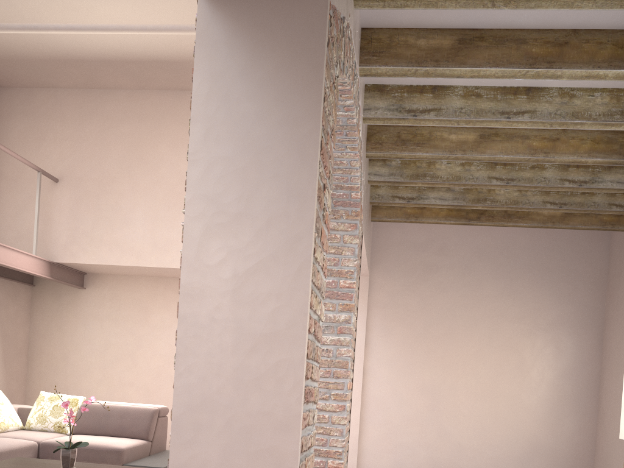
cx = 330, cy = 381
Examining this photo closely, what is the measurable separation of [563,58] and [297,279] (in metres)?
2.09

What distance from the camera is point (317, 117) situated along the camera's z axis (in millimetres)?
1589

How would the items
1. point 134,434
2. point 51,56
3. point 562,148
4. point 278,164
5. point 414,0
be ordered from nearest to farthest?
point 278,164
point 414,0
point 562,148
point 134,434
point 51,56

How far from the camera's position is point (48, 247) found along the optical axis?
6.46 m

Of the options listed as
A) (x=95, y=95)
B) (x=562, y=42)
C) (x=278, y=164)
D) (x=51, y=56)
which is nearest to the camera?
(x=278, y=164)

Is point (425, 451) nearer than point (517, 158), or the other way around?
point (517, 158)

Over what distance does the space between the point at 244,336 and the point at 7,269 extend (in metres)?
6.40

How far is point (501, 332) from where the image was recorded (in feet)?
19.6

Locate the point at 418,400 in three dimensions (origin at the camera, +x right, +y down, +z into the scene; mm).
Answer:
(962, 209, 6066)

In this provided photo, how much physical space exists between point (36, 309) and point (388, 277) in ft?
15.1

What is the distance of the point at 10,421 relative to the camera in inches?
206

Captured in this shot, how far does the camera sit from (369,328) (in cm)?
611

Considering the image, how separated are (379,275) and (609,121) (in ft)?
10.2

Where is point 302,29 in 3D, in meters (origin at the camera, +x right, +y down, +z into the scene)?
(-0.08, -1.01, 1.59)

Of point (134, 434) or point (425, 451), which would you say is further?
point (425, 451)

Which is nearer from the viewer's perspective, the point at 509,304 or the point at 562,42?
the point at 562,42

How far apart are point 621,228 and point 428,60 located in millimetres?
3365

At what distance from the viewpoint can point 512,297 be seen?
5.96 meters

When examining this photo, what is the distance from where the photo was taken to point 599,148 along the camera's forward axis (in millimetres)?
3711

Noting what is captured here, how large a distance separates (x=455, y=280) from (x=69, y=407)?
4226 mm

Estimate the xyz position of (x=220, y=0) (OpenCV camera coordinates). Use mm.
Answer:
(-323, -1114, 1614)

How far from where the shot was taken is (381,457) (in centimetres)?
611

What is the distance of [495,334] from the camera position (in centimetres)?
598
